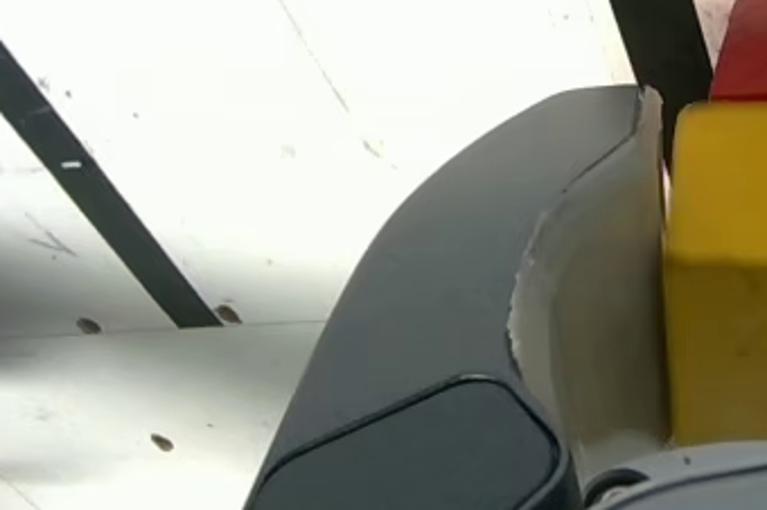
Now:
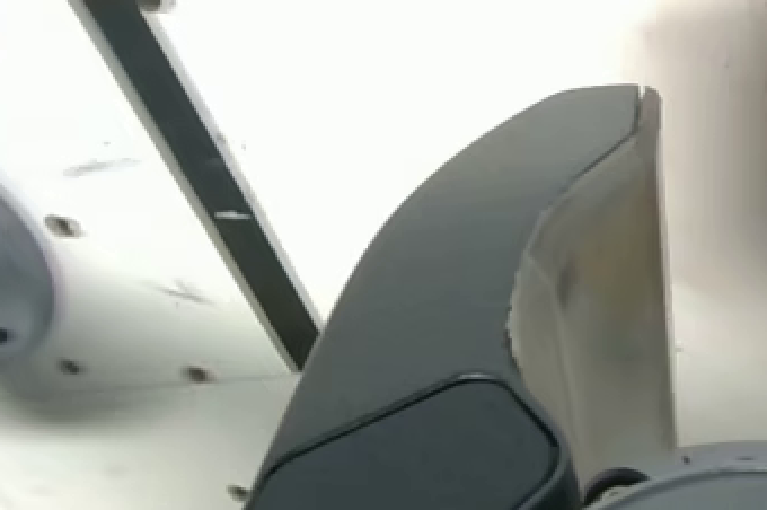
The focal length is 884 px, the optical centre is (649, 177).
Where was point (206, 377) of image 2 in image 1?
[99, 329]
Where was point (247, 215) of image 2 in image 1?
[89, 164]
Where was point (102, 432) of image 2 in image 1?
[23, 377]
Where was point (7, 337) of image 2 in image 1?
out of view
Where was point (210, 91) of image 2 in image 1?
[17, 33]
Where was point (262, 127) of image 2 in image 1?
[77, 72]
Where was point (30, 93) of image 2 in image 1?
out of view
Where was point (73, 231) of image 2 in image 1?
out of view
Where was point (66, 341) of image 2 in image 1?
out of view
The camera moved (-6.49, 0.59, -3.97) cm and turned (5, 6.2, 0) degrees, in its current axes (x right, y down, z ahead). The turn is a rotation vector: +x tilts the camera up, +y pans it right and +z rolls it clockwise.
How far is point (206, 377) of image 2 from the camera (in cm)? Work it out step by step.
In image 1: (99, 329)
Lens distortion: small
With the camera's turn undone = (99, 329) rotated by (-5, -6.2, 0) degrees = (-57, 426)
Shift in x = -57 − 206 = -263 px
Pixels from centre = -57 − 649 = -706 px
Depth = (focal length × move right − pixels from centre × move ahead) / shift = (884 × (-6.49) − (-706) × (-3.97)) / (-263) = (-5737.16 − 2802.82) / (-263) = -8539.98 / (-263) = 32.5 cm
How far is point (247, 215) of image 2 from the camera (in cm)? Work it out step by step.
In image 1: (89, 164)
Lens distortion: small
With the camera's turn undone = (89, 164) rotated by (-5, -6.2, 0) degrees = (-57, 243)
Shift in x = -57 − 247 = -304 px
Pixels from centre = -57 − 649 = -706 px
Depth = (focal length × move right − pixels from centre × move ahead) / shift = (884 × (-6.49) − (-706) × (-3.97)) / (-304) = (-5737.16 − 2802.82) / (-304) = -8539.98 / (-304) = 28.1 cm
